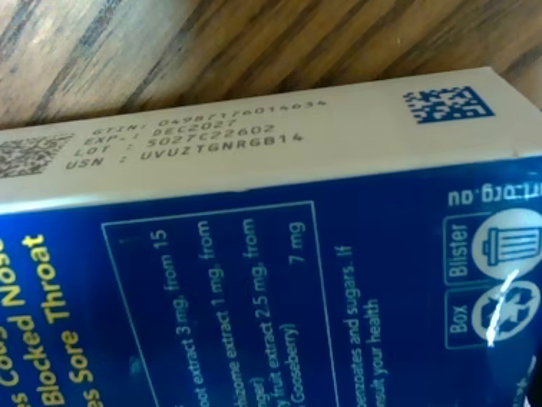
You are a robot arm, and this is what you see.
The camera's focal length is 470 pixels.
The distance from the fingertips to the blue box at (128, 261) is 47 mm.
